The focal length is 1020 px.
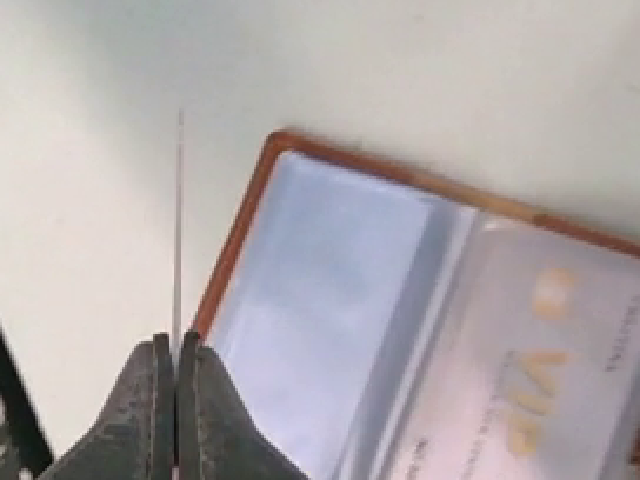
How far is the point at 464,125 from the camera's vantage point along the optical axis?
292mm

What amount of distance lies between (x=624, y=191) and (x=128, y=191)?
179 millimetres

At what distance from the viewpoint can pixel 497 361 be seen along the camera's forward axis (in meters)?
0.257

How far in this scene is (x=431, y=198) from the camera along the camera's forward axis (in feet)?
0.939

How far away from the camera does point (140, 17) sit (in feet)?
1.249

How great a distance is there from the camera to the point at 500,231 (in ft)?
0.884

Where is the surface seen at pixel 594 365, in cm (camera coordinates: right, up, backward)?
(6.1, -2.9, -23.9)

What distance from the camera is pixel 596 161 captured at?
10.57 inches

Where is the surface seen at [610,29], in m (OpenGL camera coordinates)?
(0.073, 0.054, -0.272)

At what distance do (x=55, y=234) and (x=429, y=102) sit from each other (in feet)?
0.538

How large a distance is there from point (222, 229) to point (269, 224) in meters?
0.028

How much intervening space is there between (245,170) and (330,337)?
0.240ft

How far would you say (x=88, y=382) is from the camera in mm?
361

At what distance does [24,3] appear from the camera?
16.83 inches

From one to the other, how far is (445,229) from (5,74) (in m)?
0.233

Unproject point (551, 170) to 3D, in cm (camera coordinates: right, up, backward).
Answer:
(5.9, 1.8, -27.5)

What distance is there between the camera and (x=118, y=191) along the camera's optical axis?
370 millimetres
